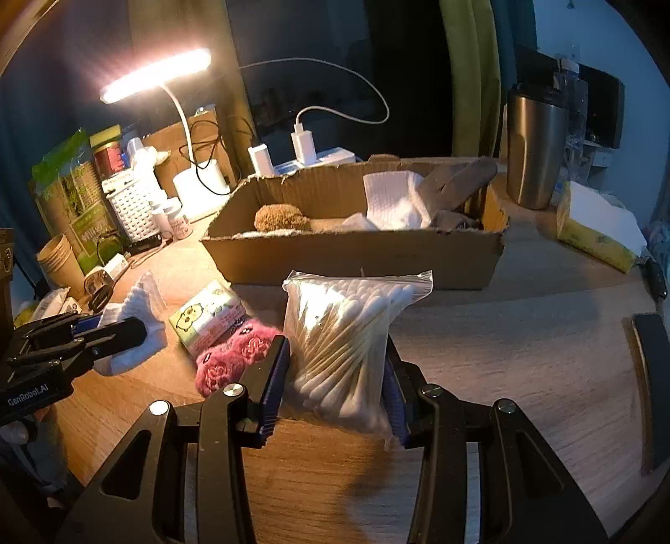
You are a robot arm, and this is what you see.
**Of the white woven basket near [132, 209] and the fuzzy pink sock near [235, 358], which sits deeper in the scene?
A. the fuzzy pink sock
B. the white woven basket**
B. the white woven basket

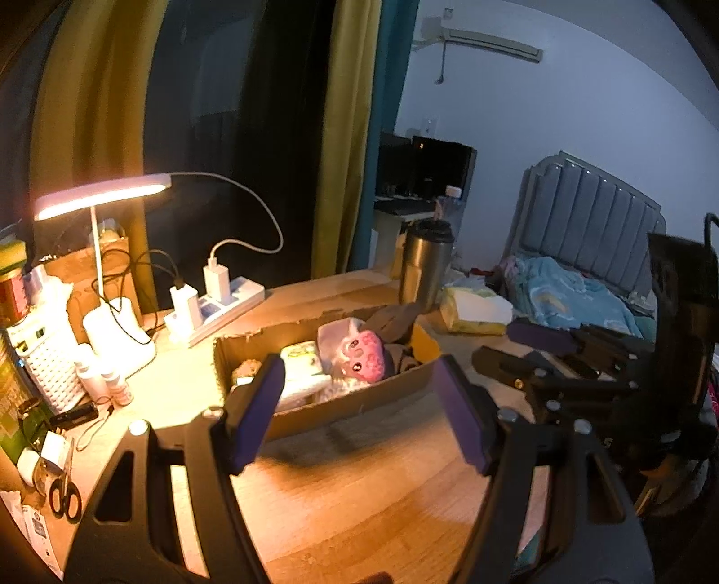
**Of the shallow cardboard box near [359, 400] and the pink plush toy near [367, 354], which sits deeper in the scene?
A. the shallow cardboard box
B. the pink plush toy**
B. the pink plush toy

